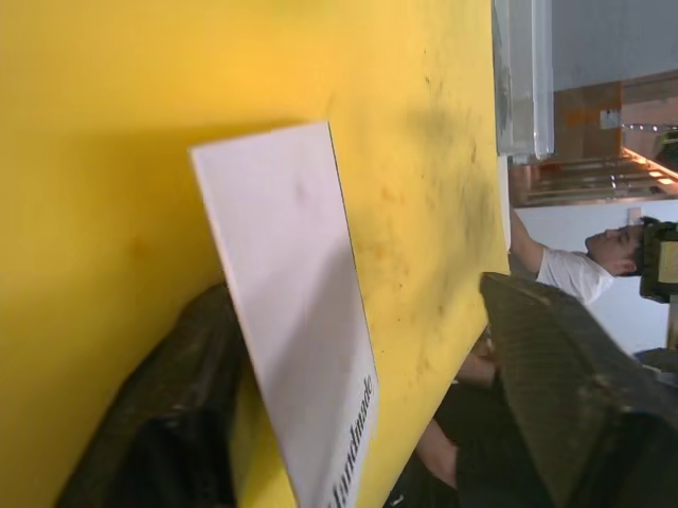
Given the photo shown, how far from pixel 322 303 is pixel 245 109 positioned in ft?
0.145

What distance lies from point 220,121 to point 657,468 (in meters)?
0.091

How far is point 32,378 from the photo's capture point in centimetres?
6.0

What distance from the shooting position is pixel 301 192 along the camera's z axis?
3.09 inches

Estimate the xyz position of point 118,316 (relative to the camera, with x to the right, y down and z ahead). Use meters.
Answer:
(-0.036, 0.010, 0.068)

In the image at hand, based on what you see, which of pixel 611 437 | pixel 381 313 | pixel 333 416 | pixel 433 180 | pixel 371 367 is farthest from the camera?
pixel 433 180

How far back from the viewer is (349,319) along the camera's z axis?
99 mm

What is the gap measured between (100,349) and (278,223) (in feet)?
0.114

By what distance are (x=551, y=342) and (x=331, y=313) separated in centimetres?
4.1

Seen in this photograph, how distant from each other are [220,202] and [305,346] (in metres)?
0.031

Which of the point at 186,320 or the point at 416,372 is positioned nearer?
the point at 186,320

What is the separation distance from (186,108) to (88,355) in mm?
46

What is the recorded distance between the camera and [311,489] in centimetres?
7.5

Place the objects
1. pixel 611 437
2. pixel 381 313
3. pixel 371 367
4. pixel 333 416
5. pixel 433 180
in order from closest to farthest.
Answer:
pixel 611 437 → pixel 333 416 → pixel 371 367 → pixel 381 313 → pixel 433 180

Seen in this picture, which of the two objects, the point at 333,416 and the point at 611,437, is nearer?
the point at 611,437

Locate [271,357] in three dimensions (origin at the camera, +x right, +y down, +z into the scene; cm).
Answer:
(-1.0, 1.5, 6.4)

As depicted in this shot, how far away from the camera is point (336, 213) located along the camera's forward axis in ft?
0.315

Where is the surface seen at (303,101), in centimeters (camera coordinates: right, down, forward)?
(-0.9, -3.9, 10.3)

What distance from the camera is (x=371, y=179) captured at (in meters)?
0.133

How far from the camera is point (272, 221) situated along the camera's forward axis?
0.068 meters

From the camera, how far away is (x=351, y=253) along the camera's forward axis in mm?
104

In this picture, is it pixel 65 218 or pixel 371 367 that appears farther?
pixel 371 367

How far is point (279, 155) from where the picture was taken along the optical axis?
72mm
